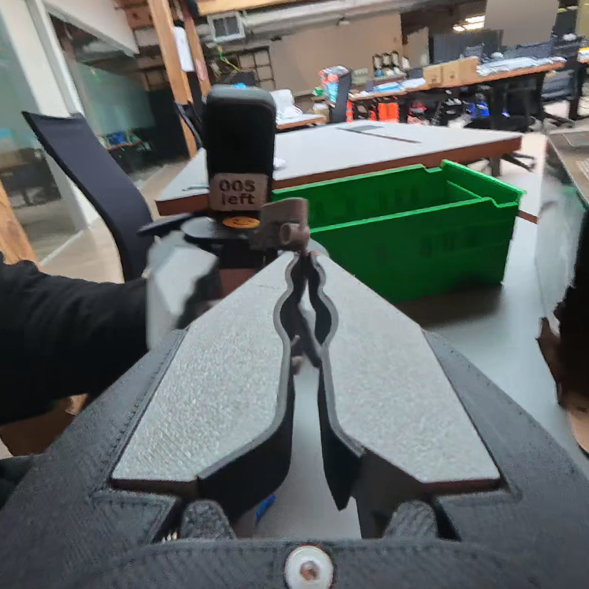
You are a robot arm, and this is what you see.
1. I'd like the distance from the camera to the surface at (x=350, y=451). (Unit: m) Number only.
0.07
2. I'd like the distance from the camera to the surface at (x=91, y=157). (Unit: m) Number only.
1.31
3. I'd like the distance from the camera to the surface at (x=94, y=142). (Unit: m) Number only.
1.41
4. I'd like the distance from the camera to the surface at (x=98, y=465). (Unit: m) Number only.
0.07
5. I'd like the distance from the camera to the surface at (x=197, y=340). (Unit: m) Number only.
0.09
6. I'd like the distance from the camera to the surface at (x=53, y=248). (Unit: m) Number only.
3.92
